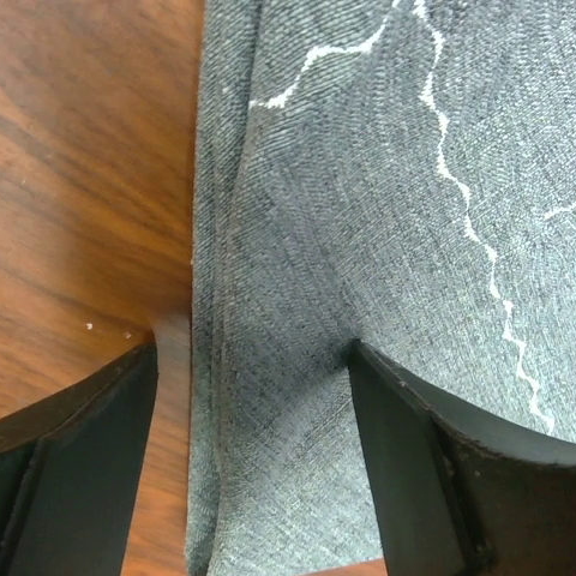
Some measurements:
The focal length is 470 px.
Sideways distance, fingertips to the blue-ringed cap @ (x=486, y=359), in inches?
Not in this picture.
